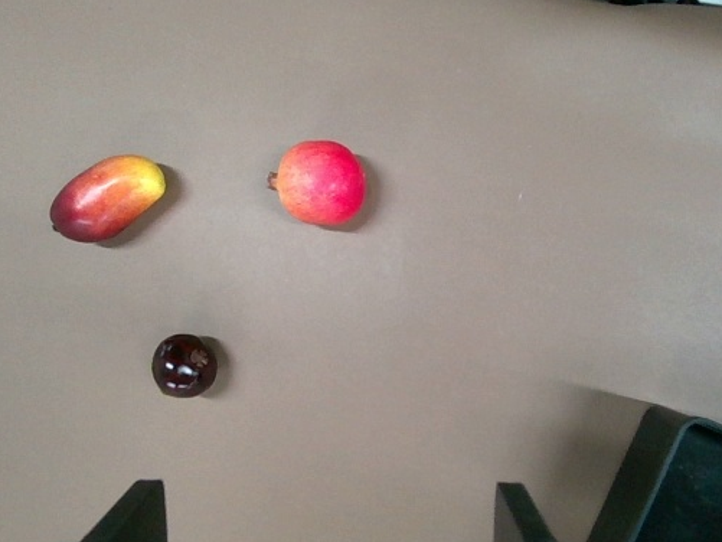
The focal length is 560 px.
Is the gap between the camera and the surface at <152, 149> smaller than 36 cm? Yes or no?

No.

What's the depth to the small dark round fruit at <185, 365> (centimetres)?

Approximately 51.1 cm.

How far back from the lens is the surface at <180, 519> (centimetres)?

Looks like 55.9 cm.

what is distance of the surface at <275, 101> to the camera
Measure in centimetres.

Close to 55.4 cm.

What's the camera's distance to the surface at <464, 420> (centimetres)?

That's 50.6 cm.

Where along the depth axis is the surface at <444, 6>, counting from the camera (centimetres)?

The camera is 52.5 cm from the surface at <444, 6>.

